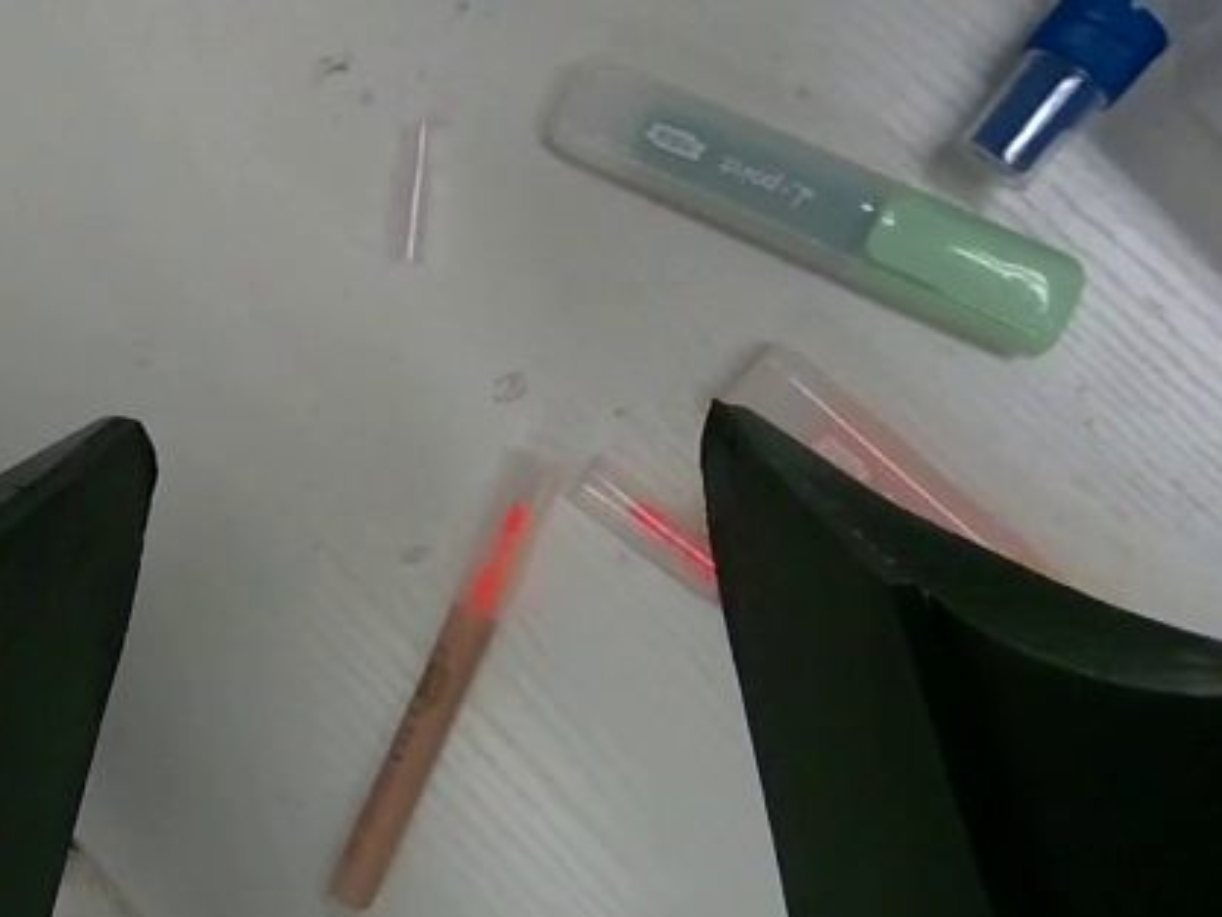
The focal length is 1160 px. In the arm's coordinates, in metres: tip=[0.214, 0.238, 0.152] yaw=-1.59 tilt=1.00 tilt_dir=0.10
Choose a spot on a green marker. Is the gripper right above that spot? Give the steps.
Green marker: pixel (933, 259)
Going straight down, the gripper lands at: (544, 431)
Offset right in the image: about 0.084 m
Offset up in the image: about 0.036 m
Image right, in the arm's axes = (cos(yaw), sin(yaw)) = (cos(-1.59), sin(-1.59)) = (-0.019, -1.000)
Image up, in the arm's axes = (-sin(yaw), cos(yaw)) = (1.000, -0.019)
Move = offset right * image right + offset up * image up = 0.084 * (-0.019, -1.000) + 0.036 * (1.000, -0.019) = (0.034, -0.085) m
Goal = tip + move = (0.214, 0.238) + (0.034, -0.085) = (0.248, 0.153) m
Length of the move = sqrt(0.034^2 + (-0.085)^2) = 0.092 m
Lined up (within 0.02 m)? 0.092 >= 0.02, so no
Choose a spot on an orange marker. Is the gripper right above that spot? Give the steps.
Orange marker: pixel (476, 610)
Going straight down, the gripper lands at: (544, 431)
Offset right in the image: about -0.017 m
Offset up in the image: about -0.041 m
Image right, in the arm's axes = (cos(yaw), sin(yaw)) = (cos(-1.59), sin(-1.59)) = (-0.019, -1.000)
Image up, in the arm's axes = (-sin(yaw), cos(yaw)) = (1.000, -0.019)
Move = offset right * image right + offset up * image up = -0.017 * (-0.019, -1.000) + (-0.041) * (1.000, -0.019) = (-0.041, 0.018) m
Goal = tip + move = (0.214, 0.238) + (-0.041, 0.018) = (0.173, 0.256) m
Length of the move = sqrt((-0.041)^2 + 0.018^2) = 0.045 m
Lined up (within 0.02 m)? 0.045 >= 0.02, so no
